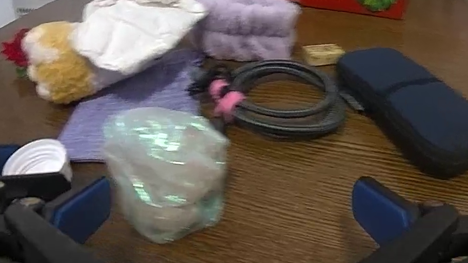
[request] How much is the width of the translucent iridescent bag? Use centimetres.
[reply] 5.5
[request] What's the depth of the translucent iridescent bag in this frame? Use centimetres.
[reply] 16.2
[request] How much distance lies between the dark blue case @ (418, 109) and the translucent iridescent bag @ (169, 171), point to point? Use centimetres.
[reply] 16.2
